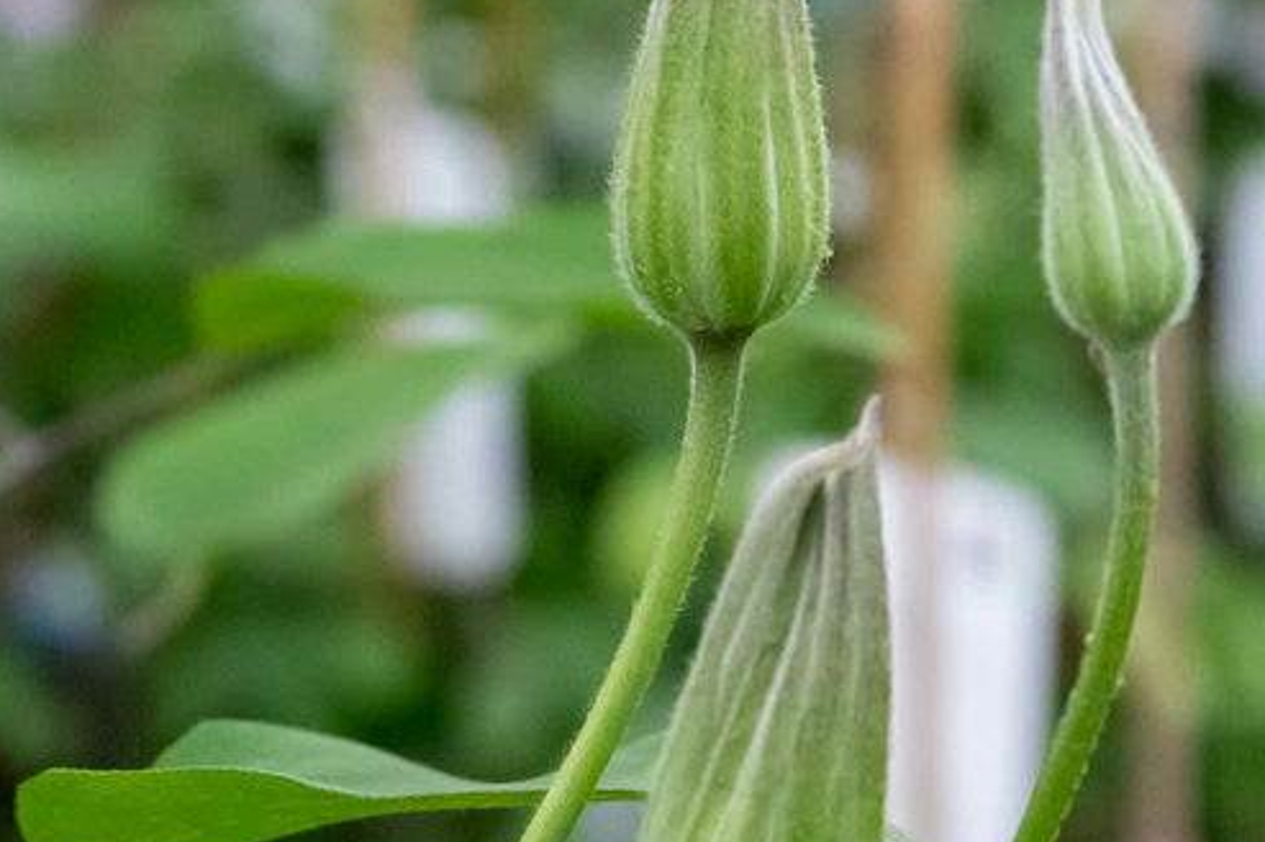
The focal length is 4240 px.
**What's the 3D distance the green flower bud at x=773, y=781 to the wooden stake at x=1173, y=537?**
Around 60.6 centimeters.

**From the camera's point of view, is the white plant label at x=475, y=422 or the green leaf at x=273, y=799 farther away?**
The white plant label is further away.

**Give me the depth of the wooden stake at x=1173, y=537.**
That's 89.2 centimeters.

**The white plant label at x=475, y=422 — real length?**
Estimated 9.7 centimeters.

